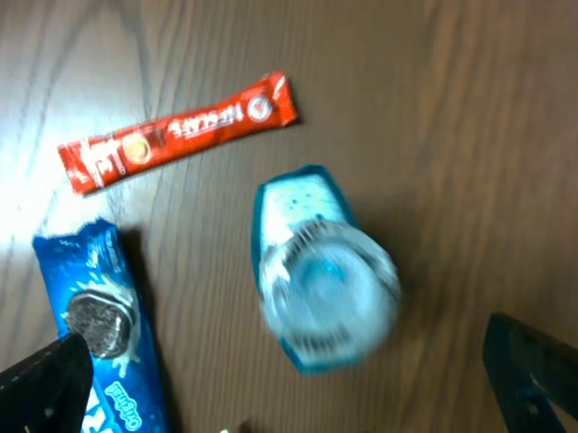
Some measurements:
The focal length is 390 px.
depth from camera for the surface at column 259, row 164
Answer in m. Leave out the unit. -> 0.260
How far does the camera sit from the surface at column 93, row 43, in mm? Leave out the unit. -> 256
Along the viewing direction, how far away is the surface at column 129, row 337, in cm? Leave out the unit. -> 23.4
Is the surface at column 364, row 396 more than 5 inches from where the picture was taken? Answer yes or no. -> yes
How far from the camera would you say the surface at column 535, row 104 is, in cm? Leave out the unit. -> 26.9
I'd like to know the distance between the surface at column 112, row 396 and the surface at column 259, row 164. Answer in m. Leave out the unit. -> 0.169
